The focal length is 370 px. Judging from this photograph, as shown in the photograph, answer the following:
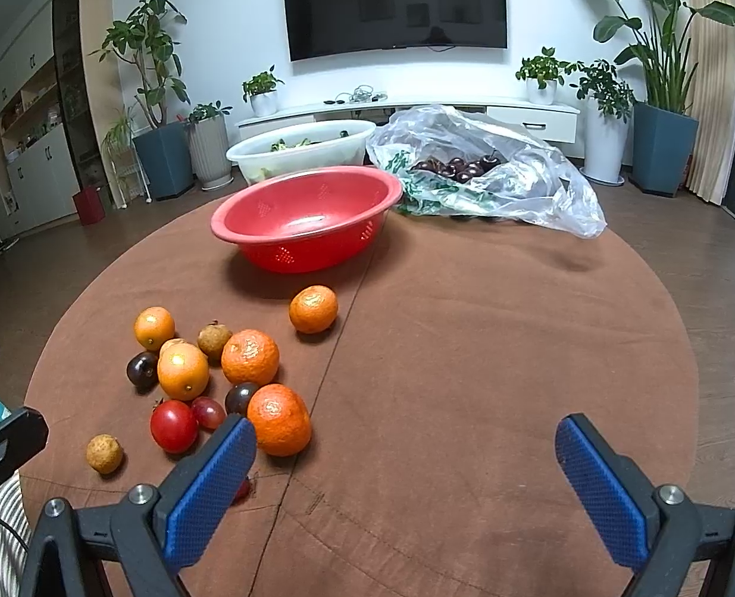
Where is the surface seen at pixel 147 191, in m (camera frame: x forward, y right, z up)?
(2.355, -1.705, 0.824)

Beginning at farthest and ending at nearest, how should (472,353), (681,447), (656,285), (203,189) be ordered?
(203,189) > (656,285) > (472,353) > (681,447)

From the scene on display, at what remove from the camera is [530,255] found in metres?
0.314

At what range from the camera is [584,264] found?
294mm

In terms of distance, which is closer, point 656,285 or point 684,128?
point 656,285

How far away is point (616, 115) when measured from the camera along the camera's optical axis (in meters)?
1.469

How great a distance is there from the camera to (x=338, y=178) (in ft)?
1.349

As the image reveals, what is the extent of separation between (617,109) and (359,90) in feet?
5.009

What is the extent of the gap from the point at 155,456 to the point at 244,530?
84 millimetres

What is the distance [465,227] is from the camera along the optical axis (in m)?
0.373

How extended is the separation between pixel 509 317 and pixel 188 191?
8.967ft

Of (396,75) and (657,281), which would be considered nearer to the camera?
(657,281)

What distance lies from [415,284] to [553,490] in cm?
19.4

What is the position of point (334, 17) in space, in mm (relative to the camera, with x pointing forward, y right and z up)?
(1740, -256, 1713)

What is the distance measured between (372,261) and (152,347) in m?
0.208

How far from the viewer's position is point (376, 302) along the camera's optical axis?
0.934 ft

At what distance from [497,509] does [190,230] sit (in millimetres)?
509

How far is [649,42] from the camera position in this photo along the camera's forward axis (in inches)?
48.36

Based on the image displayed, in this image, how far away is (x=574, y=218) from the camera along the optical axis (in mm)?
273

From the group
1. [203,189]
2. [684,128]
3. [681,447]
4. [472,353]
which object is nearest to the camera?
[681,447]

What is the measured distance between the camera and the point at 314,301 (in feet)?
0.807

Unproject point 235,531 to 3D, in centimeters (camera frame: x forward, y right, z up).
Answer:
(14.5, -6.9, -11.3)

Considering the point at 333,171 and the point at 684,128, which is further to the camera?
the point at 684,128
